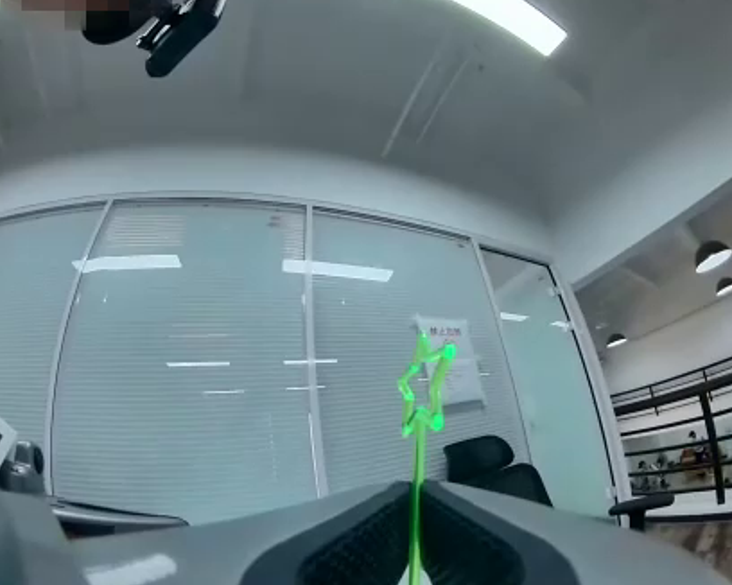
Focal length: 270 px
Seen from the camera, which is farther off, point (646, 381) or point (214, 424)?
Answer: point (646, 381)
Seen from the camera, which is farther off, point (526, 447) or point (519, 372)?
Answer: point (519, 372)
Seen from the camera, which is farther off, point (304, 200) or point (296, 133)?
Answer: point (296, 133)
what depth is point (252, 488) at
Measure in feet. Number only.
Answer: 2.6
